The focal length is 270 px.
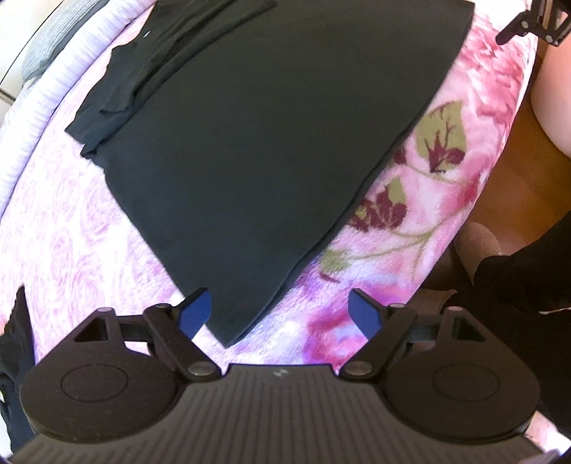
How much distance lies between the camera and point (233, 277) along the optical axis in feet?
0.706

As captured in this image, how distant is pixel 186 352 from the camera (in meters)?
0.069

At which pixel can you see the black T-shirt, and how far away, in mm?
[271, 142], 230 mm

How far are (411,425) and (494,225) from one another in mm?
905

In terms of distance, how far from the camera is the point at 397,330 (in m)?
0.080

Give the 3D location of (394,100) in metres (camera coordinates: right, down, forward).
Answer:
(0.097, -0.120, 0.199)

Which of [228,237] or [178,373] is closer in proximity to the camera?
[178,373]

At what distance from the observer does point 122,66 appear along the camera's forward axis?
38.6 centimetres

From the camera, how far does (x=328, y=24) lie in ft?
0.792

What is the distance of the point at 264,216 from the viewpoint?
0.713 feet

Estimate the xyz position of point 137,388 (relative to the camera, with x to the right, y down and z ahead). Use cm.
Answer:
(-3.6, 3.7, 4.9)

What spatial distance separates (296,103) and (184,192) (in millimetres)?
140

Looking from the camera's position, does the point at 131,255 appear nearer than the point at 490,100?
No

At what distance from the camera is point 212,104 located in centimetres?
26.8

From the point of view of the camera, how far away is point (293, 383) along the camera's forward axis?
5.8 centimetres

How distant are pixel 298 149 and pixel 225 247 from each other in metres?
0.105

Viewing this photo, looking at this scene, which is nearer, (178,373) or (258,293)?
(178,373)

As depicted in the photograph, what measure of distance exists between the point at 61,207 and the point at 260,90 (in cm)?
40.7
